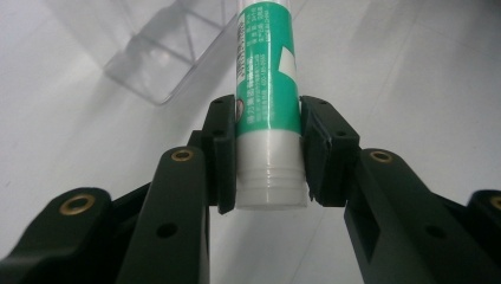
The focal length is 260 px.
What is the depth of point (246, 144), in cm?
8.1
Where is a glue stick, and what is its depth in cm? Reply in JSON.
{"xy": [269, 165], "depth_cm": 7.7}
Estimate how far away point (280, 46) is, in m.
0.089
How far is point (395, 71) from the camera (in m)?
0.209
